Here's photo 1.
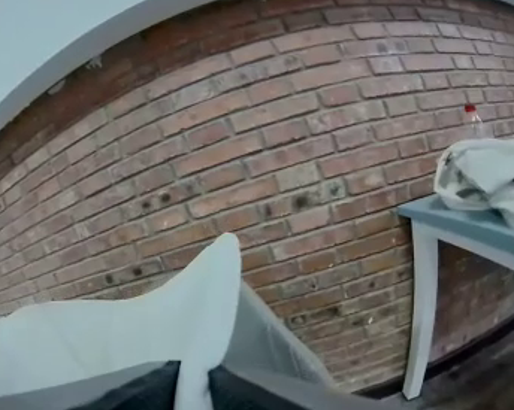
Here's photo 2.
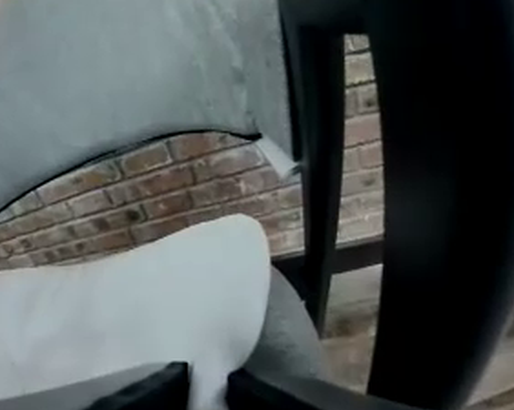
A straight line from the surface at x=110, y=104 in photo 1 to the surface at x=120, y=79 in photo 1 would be 8.0cm long.
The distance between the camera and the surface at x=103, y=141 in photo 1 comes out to 55.4cm.
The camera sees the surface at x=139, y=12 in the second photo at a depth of 22.6cm.
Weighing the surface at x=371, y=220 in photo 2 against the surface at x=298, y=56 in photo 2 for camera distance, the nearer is the surface at x=298, y=56 in photo 2.
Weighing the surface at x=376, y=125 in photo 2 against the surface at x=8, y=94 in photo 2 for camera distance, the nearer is the surface at x=8, y=94 in photo 2.
